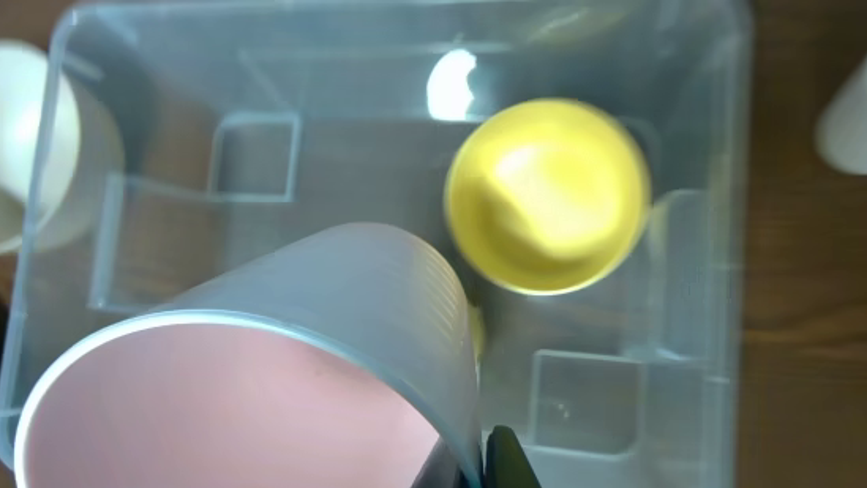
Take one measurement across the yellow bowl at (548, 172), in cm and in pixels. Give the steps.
Actual size ≈ 12.1 cm
Edges: (446, 196), (648, 196)
Apparent size = 648 - 446 = 202 px
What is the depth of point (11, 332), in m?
0.289
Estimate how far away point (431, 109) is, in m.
0.383
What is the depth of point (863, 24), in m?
0.350
